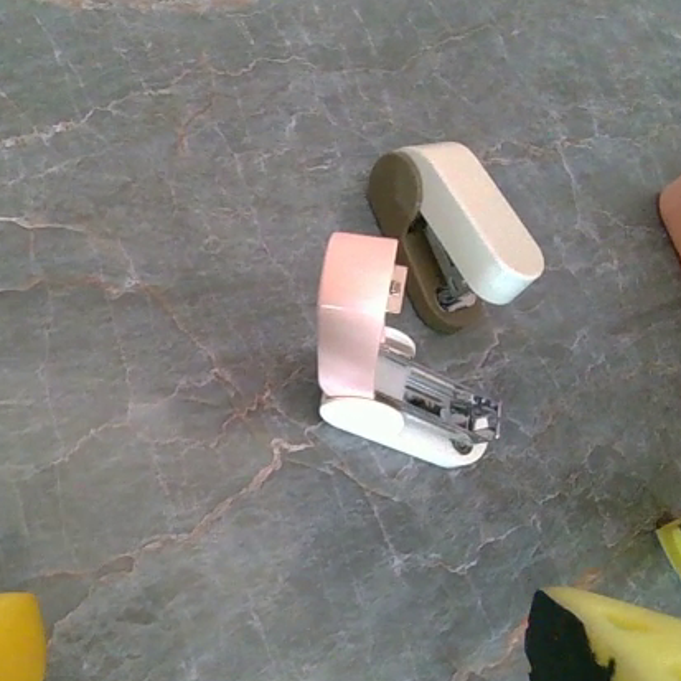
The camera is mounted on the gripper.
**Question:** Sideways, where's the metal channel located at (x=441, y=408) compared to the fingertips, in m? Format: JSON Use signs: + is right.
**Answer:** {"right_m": 0.051}

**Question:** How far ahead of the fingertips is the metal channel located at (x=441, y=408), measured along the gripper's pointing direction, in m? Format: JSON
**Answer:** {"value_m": 0.118}

